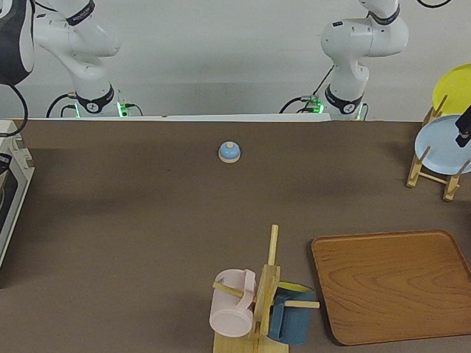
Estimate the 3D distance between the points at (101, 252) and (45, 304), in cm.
16.7
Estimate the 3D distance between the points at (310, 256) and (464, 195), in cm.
49.4
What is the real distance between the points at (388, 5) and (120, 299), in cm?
100.6
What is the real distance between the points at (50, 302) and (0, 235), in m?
0.207
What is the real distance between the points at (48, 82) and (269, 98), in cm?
106.6
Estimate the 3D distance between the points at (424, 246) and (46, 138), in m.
1.097
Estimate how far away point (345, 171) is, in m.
1.133
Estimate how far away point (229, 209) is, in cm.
105.0
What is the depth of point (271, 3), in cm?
158.1
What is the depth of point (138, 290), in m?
0.918
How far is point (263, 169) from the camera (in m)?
1.134
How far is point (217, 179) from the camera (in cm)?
111.0
